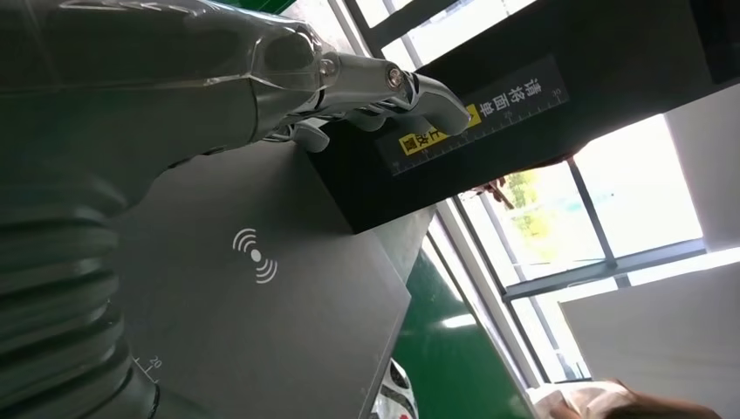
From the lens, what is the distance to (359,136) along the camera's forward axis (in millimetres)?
346

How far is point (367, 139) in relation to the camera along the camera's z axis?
1.125 feet
